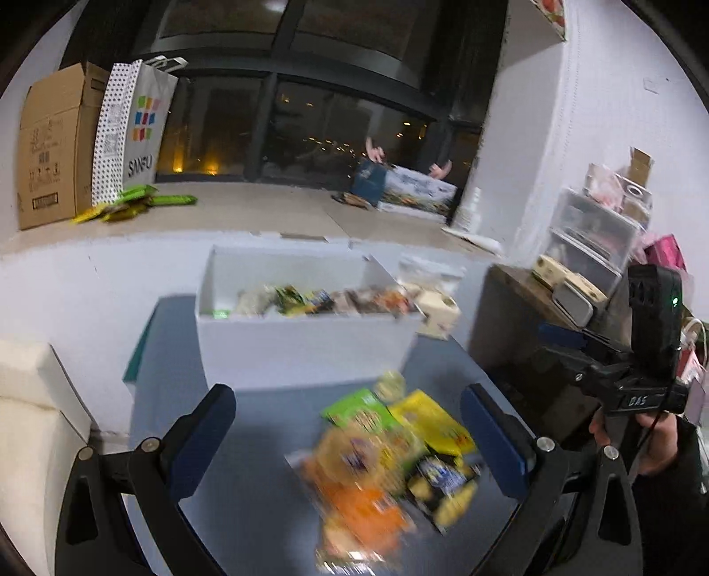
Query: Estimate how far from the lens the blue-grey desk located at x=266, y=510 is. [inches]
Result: The distance from the camera to the blue-grey desk located at x=266, y=510 is 8.0 in.
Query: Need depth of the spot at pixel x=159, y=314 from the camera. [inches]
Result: The range from the camera to the spot at pixel x=159, y=314 is 15.5 in.
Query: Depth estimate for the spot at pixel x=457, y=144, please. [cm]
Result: Relative to the camera, the spot at pixel x=457, y=144 sits at a depth of 92.5 cm.
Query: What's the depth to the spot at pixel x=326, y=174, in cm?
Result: From the lens, the spot at pixel x=326, y=174 is about 94.7 cm away.
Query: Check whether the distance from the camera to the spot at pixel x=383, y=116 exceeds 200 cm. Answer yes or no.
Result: No
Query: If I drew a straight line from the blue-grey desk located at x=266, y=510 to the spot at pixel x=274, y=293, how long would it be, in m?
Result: Going straight from the blue-grey desk located at x=266, y=510 to the spot at pixel x=274, y=293 covers 0.335 m.
